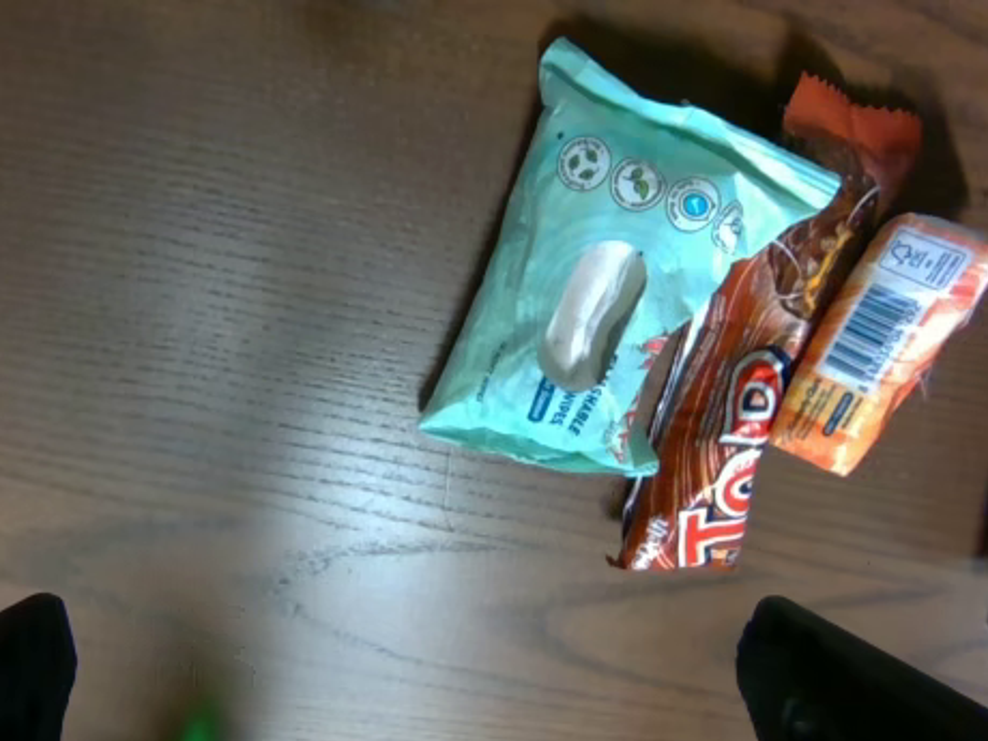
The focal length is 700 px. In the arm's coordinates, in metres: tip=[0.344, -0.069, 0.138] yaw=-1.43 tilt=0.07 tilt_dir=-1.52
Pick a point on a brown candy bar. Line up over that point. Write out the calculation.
Brown candy bar: pixel (722, 419)
Where the gripper would land: (373, 289)
Offset right in the image ≈ 0.108 m
Offset up in the image ≈ -0.034 m
Image right, in the arm's axes = (cos(yaw), sin(yaw)) = (cos(-1.43), sin(-1.43)) = (0.140, -0.990)
Image up, in the arm's axes = (-sin(yaw), cos(yaw)) = (0.990, 0.140)
Move = offset right · image right + offset up · image up = 0.108 · (0.140, -0.990) + (-0.034) · (0.990, 0.140) = (-0.019, -0.112) m
Target = tip + move = (0.344, -0.069) + (-0.019, -0.112) = (0.325, -0.181) m
Length of the move = √((-0.019)² + (-0.112)²) = 0.114 m
Lined up before moving (within 0.02 m)? 0.114 ≥ 0.02, so no
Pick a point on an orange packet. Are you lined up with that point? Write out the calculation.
Orange packet: pixel (881, 342)
Where the gripper would land: (373, 289)
Offset right in the image ≈ 0.149 m
Offset up in the image ≈ -0.005 m
Image right, in the arm's axes = (cos(yaw), sin(yaw)) = (cos(-1.43), sin(-1.43)) = (0.140, -0.990)
Image up, in the arm's axes = (-sin(yaw), cos(yaw)) = (0.990, 0.140)
Move = offset right · image right + offset up · image up = 0.149 · (0.140, -0.990) + (-0.005) · (0.990, 0.140) = (0.016, -0.148) m
Target = tip + move = (0.344, -0.069) + (0.016, -0.148) = (0.360, -0.217) m
Length of the move = √(0.016² + (-0.148)²) = 0.149 m
Lined up (within 0.02 m)? 0.149 ≥ 0.02, so no
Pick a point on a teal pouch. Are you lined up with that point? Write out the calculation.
Teal pouch: pixel (606, 271)
Where the gripper would land: (373, 289)
Offset right in the image ≈ 0.062 m
Offset up in the image ≈ 0.017 m
Image right, in the arm's axes = (cos(yaw), sin(yaw)) = (cos(-1.43), sin(-1.43)) = (0.140, -0.990)
Image up, in the arm's axes = (-sin(yaw), cos(yaw)) = (0.990, 0.140)
Move = offset right · image right + offset up · image up = 0.062 · (0.140, -0.990) + 0.017 · (0.990, 0.140) = (0.026, -0.059) m
Target = tip + move = (0.344, -0.069) + (0.026, -0.059) = (0.370, -0.128) m
Length of the move = √(0.026² + (-0.059)²) = 0.064 m
Lined up (within 0.02 m)? 0.064 ≥ 0.02, so no
